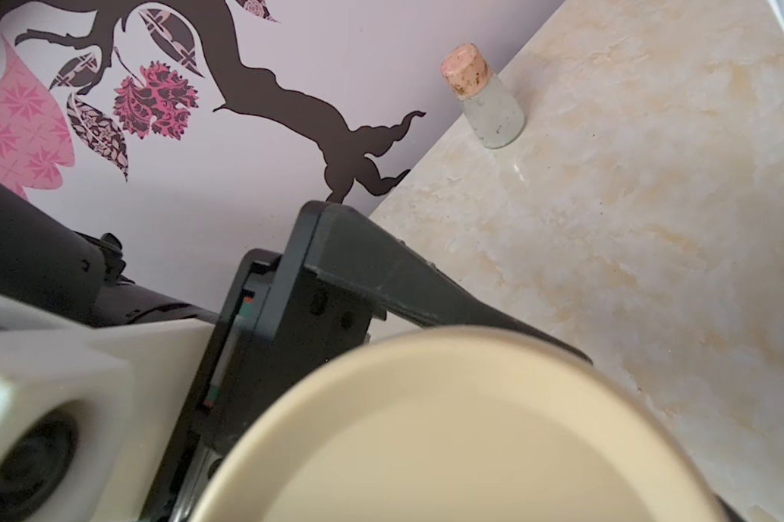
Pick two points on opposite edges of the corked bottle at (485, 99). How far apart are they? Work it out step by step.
True size: about 12.0 cm
Edge pixels: (455, 50), (510, 141)
Apparent size = sqrt((510 - 455)^2 + (141 - 50)^2) = 106 px
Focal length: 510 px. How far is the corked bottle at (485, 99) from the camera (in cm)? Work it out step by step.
Depth = focal length * true size / apparent size = 510 * 12.0 / 106 = 57.7 cm
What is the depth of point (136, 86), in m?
0.57
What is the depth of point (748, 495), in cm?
32.2
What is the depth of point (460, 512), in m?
0.07
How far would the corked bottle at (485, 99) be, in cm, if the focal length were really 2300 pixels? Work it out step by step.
Depth = focal length * true size / apparent size = 2300 * 12.0 / 106 = 260.4 cm
